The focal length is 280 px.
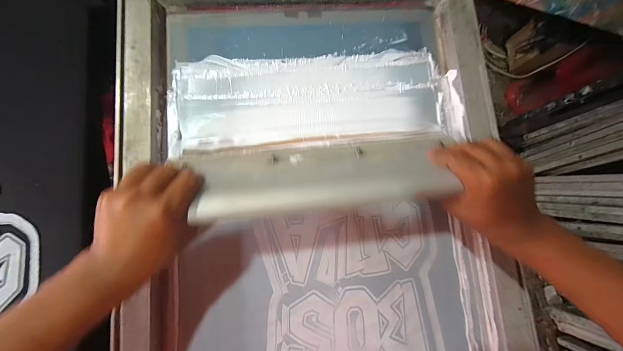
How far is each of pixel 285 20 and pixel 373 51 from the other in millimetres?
134

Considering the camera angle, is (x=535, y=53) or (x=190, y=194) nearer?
(x=190, y=194)

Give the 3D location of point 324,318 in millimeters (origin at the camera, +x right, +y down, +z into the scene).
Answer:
(16, 175, 338)

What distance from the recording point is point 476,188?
265 mm

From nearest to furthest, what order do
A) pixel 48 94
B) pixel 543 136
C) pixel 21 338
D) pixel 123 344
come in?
pixel 21 338 → pixel 123 344 → pixel 48 94 → pixel 543 136

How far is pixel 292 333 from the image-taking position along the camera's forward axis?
334 mm

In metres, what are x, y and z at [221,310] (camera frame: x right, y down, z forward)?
(-0.107, 0.161, 0.331)

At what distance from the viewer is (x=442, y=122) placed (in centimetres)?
38.6

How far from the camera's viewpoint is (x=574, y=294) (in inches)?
9.98

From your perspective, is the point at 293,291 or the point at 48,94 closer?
the point at 293,291

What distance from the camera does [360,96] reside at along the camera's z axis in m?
0.383

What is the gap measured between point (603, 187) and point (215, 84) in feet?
4.140

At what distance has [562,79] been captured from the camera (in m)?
1.137

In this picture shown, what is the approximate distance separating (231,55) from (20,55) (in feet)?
1.829

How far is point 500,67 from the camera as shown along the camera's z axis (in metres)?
1.293

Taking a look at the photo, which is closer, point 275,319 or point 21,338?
point 21,338

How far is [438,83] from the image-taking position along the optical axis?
397 mm

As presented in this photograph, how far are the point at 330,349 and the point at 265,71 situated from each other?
36.4 centimetres

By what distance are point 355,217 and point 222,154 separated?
0.184 m

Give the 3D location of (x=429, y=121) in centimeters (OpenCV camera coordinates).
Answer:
(16.4, -7.5, 38.5)

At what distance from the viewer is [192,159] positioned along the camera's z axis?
322mm

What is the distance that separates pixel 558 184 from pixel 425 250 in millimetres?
1105

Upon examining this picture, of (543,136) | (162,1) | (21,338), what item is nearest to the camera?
(21,338)
